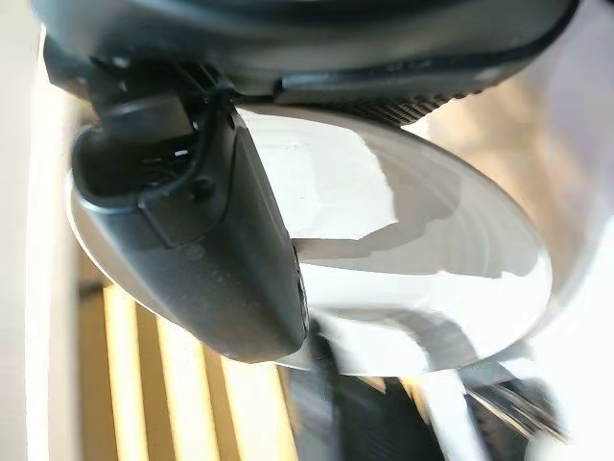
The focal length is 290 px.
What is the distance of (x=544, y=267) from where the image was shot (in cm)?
11.5

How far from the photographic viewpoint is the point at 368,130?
68 millimetres

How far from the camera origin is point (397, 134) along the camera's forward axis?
0.07 metres

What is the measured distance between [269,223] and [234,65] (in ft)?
0.10

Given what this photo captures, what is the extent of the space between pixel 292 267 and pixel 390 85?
0.05m

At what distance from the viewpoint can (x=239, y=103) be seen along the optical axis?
0.198 feet

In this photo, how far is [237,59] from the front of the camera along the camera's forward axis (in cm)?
4.7

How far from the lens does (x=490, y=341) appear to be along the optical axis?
0.523 feet

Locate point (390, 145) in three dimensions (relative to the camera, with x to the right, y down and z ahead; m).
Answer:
(0.022, -0.024, 0.074)

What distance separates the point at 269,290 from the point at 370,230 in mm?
81

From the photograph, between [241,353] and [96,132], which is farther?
[241,353]

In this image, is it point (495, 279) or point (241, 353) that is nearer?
point (241, 353)

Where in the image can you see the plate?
(413, 250)

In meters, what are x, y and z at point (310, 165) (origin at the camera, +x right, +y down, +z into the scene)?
(0.002, -0.030, 0.115)

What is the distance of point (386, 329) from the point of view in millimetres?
196

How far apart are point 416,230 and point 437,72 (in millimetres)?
90

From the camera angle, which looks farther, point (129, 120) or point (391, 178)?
point (391, 178)

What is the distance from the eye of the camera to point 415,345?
19.0cm
